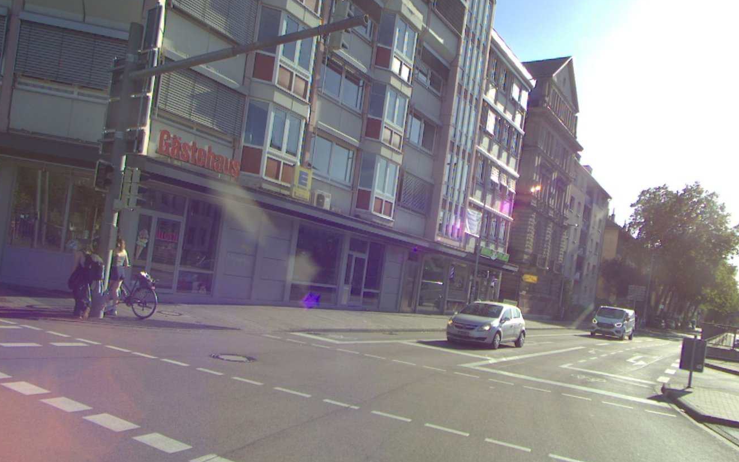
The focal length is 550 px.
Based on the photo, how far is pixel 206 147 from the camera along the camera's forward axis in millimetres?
16530

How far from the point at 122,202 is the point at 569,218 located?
175 feet

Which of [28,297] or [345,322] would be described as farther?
[345,322]

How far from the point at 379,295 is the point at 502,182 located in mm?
14886

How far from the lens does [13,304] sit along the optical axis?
463 inches

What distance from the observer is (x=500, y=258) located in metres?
35.1

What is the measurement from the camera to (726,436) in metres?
8.08

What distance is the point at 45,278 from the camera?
15.0 m

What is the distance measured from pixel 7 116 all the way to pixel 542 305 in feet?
138

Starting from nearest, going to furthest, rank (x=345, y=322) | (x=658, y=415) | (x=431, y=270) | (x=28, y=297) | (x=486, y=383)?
1. (x=658, y=415)
2. (x=486, y=383)
3. (x=28, y=297)
4. (x=345, y=322)
5. (x=431, y=270)

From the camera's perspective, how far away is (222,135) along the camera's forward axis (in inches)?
704

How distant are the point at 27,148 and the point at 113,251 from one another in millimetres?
4099

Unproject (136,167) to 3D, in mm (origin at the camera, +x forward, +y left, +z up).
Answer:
(14334, 5977, 1554)

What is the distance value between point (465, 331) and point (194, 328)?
28.2ft

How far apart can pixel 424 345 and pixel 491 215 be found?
2145 centimetres

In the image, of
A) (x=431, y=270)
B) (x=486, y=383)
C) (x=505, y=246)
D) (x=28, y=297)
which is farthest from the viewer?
(x=505, y=246)

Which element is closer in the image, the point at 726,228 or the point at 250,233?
the point at 250,233

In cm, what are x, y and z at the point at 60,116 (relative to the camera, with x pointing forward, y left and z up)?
(1467, 806, 286)

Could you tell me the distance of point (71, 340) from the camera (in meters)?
8.59

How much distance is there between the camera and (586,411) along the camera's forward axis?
8745 mm

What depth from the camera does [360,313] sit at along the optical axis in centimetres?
2361

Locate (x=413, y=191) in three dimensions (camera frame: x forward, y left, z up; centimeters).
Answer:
(2802, -220, 190)

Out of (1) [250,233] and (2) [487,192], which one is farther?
(2) [487,192]
